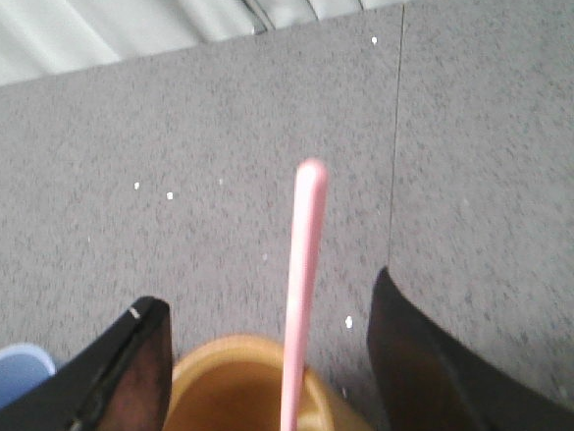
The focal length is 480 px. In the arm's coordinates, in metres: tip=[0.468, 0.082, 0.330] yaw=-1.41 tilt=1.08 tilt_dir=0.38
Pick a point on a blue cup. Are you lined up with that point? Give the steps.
Blue cup: at (17, 368)
Where the gripper would land if lowered straight down: below the image
Gap right in the image ≈ -0.209 m
Gap up in the image ≈ 0.056 m
Image right, in the arm's axes = (cos(yaw), sin(yaw)) = (cos(-1.41), sin(-1.41)) = (0.160, -0.987)
Image up, in the arm's axes = (-sin(yaw), cos(yaw)) = (0.987, 0.160)
Move = gap right · image right + gap up · image up = -0.209 · (0.160, -0.987) + 0.056 · (0.987, 0.160) = (0.022, 0.215) m
Goal = tip + move = (0.468, 0.082) + (0.022, 0.215) = (0.490, 0.297) m
Distance to move = √(0.022² + 0.215²) = 0.216 m
Lined up (within 0.02 m)? 0.216 ≥ 0.02, so no
